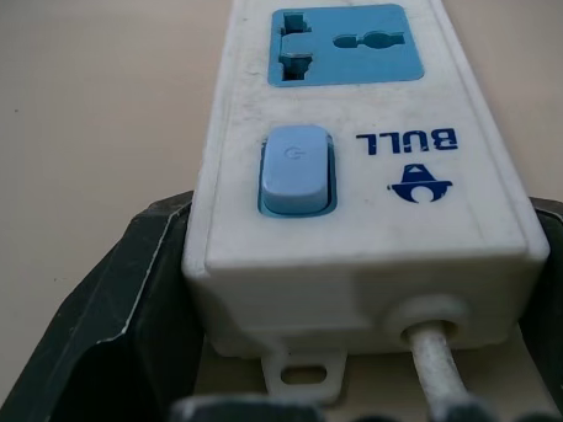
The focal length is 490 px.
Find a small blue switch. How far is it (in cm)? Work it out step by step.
Pixel: (296, 169)
Endpoints: (261, 169), (329, 169)
Size in the image = 329 - 261 = 68 px
Real size ≈ 1.1 cm
Distance from the camera = focal length × real size / size in the image = 490 × 1.1 / 68 = 7.9 cm
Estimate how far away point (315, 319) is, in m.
0.079
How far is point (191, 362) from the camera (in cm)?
7.5
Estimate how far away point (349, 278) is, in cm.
7.2
